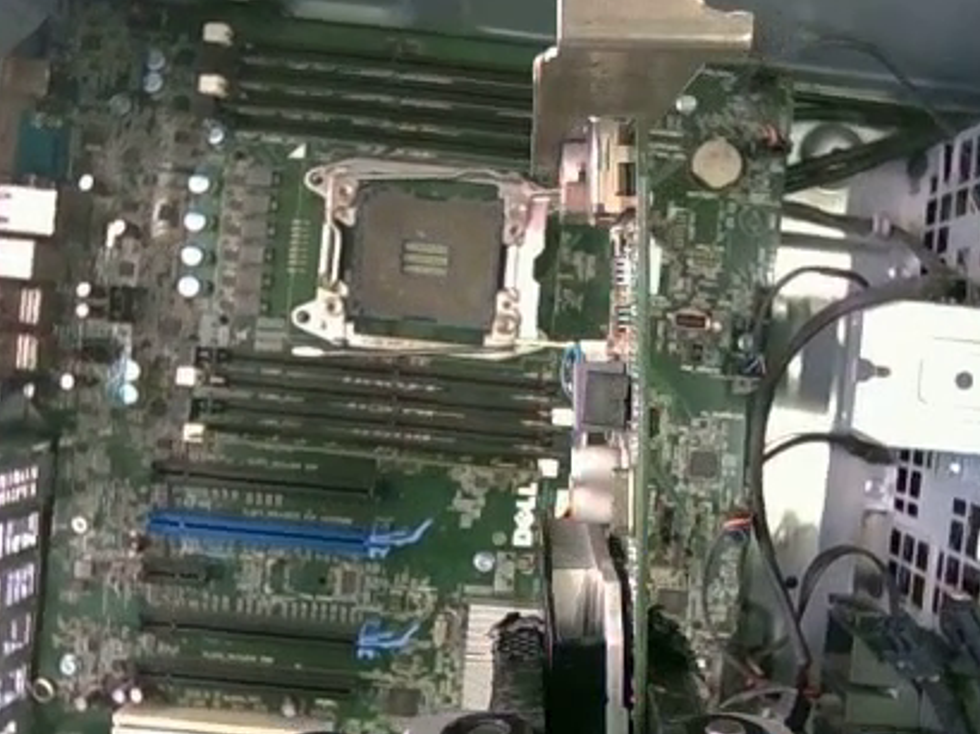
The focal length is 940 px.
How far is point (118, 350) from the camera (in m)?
0.379
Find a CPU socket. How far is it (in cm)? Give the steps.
Position in the image: (426, 261)
Endpoints: (324, 248), (532, 267)
Apparent size = √((532 − 324)² + (267 − 248)²) = 209 px
True size ≈ 8.4 cm
Depth = focal length × true size ÷ apparent size = 940 × 8.4 ÷ 209 = 37.8 cm
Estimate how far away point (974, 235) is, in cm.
35.2
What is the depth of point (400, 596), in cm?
38.5
